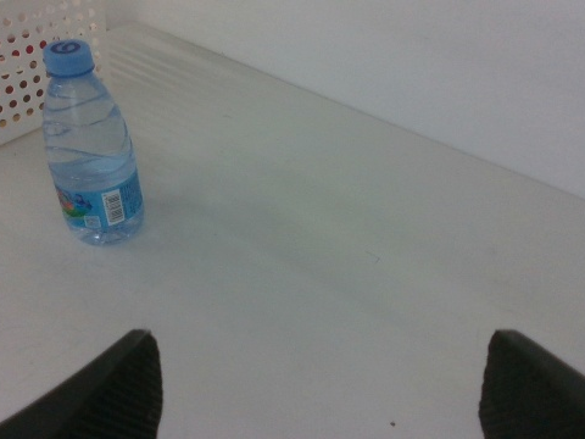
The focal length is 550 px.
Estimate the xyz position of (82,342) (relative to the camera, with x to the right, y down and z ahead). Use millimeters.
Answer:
(-152, 88, 401)

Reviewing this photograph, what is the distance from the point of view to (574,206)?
539mm

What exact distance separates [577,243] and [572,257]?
0.02m

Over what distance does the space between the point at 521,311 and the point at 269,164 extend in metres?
0.28

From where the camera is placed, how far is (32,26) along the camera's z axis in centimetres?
52.9

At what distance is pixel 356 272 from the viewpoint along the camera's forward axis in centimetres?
46.1

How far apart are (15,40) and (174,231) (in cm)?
23.9

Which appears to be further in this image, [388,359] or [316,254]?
[316,254]

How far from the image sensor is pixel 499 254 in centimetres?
48.4

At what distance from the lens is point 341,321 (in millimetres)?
422

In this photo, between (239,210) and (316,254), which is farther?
(239,210)

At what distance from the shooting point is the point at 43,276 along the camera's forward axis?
44.6cm

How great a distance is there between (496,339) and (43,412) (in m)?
0.08

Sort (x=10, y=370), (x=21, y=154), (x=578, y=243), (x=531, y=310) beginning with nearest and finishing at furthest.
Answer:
(x=10, y=370)
(x=531, y=310)
(x=578, y=243)
(x=21, y=154)

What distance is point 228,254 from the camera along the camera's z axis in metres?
0.47

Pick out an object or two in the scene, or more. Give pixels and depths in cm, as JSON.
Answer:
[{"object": "bottle", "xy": [93, 146], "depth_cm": 40.7}]

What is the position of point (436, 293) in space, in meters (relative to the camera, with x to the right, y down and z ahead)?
(0.117, 0.060, 0.447)

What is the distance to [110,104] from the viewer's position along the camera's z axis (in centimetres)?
40.6
